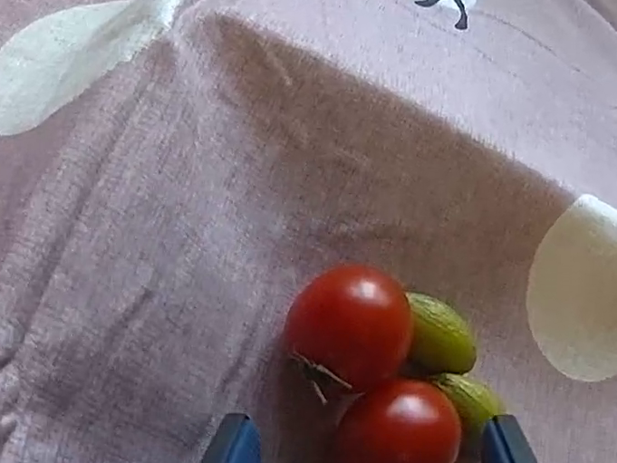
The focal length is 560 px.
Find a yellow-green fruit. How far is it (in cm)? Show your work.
Pixel: (446, 344)
Endpoints: (442, 302), (443, 372)
Size in the image = √((443 − 442)² + (372 − 302)²) = 70 px
True size ≈ 1.9 cm
Depth = focal length × true size / size in the image = 560 × 1.9 / 70 = 15.2 cm
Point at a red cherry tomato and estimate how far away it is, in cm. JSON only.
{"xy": [400, 434], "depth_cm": 12.1}
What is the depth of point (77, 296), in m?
0.096
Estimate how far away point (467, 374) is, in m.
0.163
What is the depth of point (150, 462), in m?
0.109
